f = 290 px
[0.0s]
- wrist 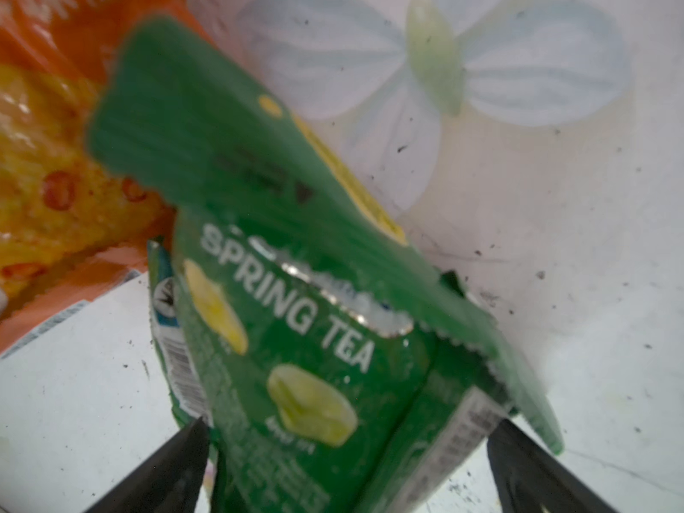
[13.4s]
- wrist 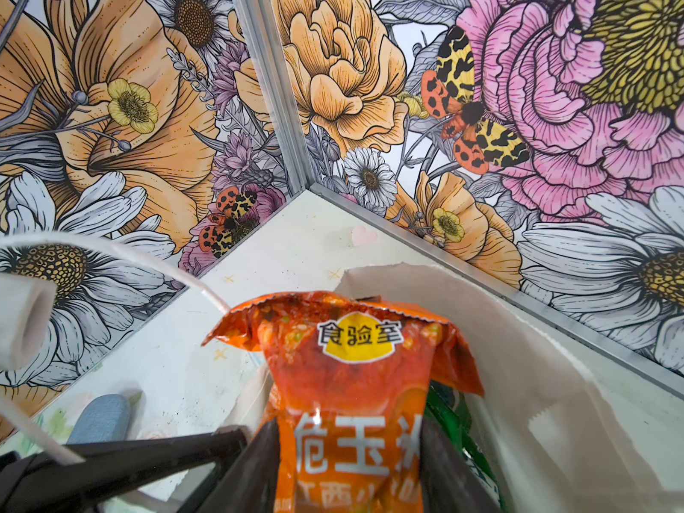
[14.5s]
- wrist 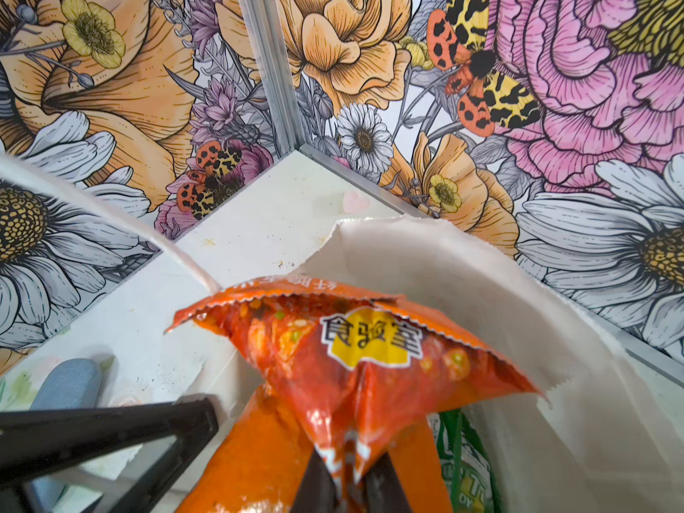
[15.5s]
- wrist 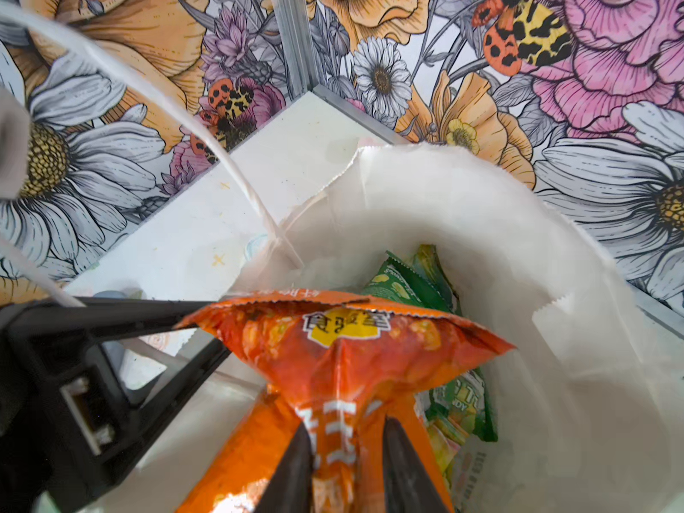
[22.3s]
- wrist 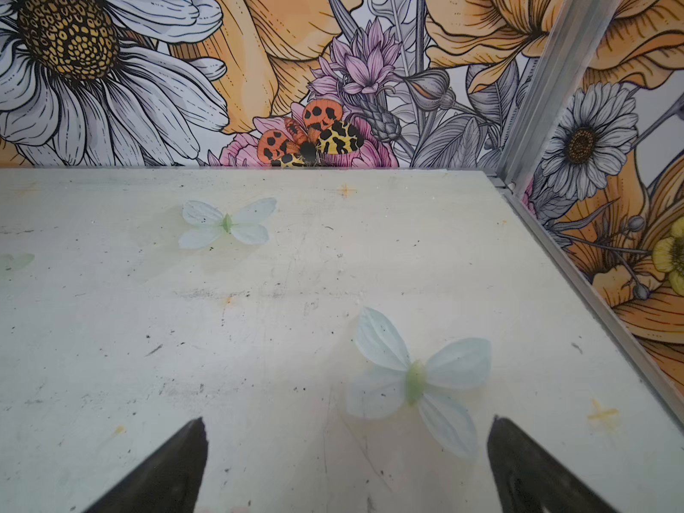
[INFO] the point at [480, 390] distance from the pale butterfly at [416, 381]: 4.4 centimeters.
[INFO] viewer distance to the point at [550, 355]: 21.1 centimeters.
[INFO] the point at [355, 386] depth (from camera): 19.1 centimeters.
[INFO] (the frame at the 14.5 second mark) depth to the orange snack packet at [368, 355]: 7.8 centimeters.
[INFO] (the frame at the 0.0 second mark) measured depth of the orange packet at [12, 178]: 7.4 centimeters.
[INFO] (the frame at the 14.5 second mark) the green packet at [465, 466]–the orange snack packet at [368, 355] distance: 14.6 centimeters.
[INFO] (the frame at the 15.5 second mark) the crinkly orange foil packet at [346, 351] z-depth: 9.4 centimeters.
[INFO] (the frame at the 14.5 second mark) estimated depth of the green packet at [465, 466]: 16.7 centimeters.
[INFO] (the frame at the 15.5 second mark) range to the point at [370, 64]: 49.4 centimeters.
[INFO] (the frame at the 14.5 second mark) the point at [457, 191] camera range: 43.6 centimeters.
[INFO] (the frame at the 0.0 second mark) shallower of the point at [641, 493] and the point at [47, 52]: The point at [47, 52].
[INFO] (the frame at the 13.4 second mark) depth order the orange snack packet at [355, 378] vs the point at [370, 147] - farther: The point at [370, 147].
